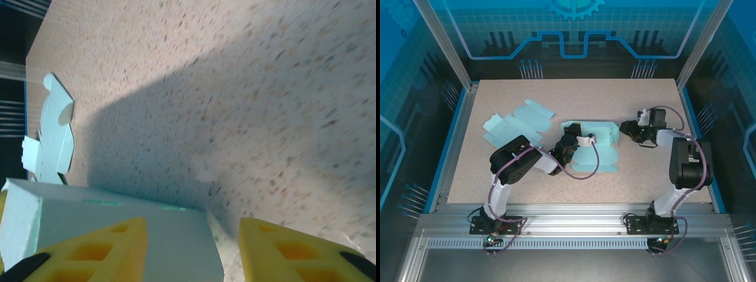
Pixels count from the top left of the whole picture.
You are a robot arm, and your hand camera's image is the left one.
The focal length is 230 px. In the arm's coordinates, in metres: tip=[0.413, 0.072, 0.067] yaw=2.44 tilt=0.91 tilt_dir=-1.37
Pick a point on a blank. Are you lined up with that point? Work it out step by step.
Blank: pixel (53, 132)
Spot straight below the gripper: (262, 205)
Error right in the image ≈ -0.432 m
Error up in the image ≈ 0.077 m
Image right, in the arm's axes = (cos(yaw), sin(yaw)) = (cos(2.44), sin(2.44)) = (-0.764, 0.645)
Image up, in the arm's axes = (-sin(yaw), cos(yaw)) = (-0.645, -0.764)
Move = error right × image right + error up × image up = -0.432 × (-0.764, 0.645) + 0.077 × (-0.645, -0.764) = (0.280, -0.337) m
Target = tip + move = (0.413, 0.072) + (0.280, -0.337) = (0.693, -0.265) m
Length of the move = √(0.280² + (-0.337)²) = 0.438 m
Lined up (within 0.02 m)? 0.438 ≥ 0.02, so no
